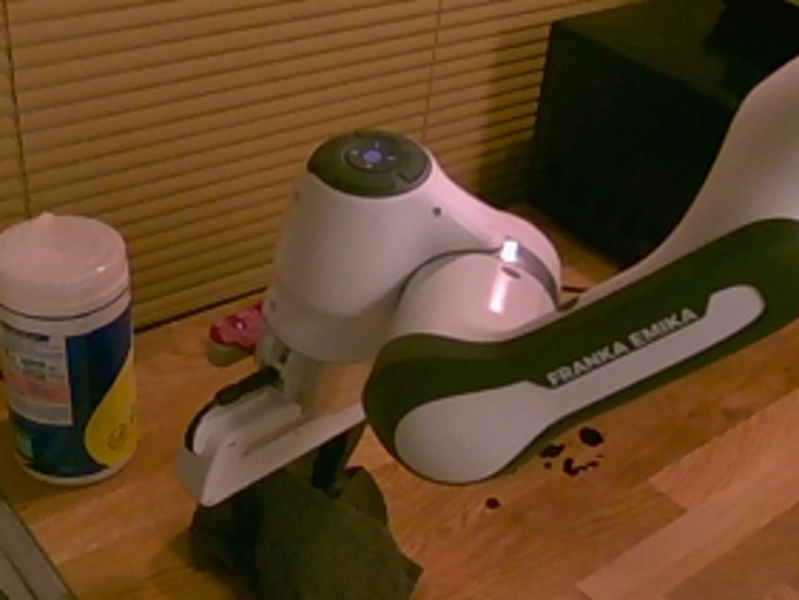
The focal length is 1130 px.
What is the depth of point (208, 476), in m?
0.739
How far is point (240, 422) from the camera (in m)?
0.724
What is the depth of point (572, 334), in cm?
56.9
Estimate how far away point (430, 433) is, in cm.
60.5
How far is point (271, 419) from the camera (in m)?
0.741
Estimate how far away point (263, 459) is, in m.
0.771
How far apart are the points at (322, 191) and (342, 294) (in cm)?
6.4
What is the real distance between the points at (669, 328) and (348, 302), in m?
0.199
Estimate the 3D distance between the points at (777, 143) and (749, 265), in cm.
6.2
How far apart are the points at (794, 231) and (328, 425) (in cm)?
37.6
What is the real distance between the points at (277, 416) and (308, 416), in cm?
4.2
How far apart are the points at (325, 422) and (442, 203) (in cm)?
21.6
